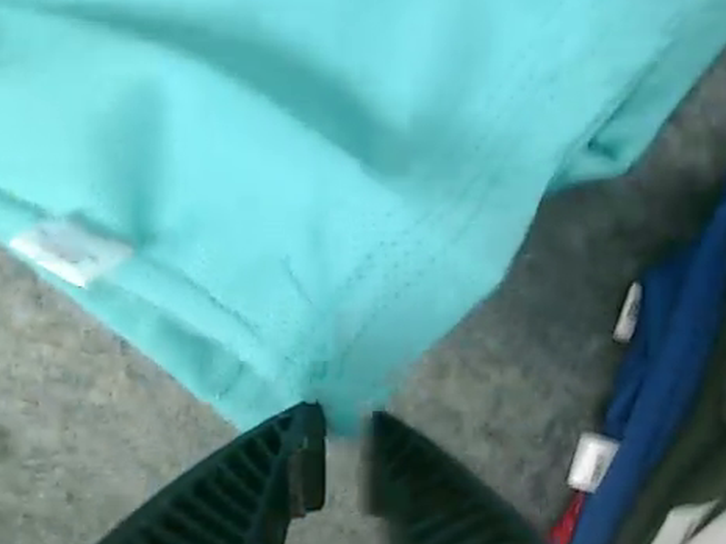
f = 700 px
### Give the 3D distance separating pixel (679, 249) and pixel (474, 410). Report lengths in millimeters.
approx 66 mm

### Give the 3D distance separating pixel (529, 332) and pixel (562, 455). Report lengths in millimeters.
approx 39 mm

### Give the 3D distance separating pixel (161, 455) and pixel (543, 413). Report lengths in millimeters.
approx 104 mm

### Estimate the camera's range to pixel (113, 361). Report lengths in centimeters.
Roughly 18.1 cm from the viewpoint.

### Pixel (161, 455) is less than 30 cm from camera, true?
Yes.

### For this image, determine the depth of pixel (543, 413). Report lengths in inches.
It's about 7.5 in away.

